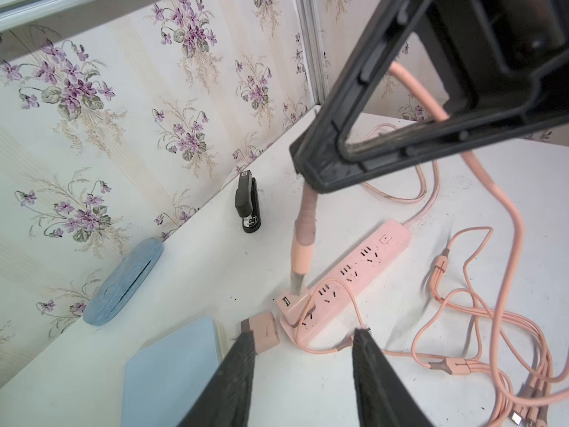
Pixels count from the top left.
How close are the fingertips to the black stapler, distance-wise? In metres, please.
0.387 m away.
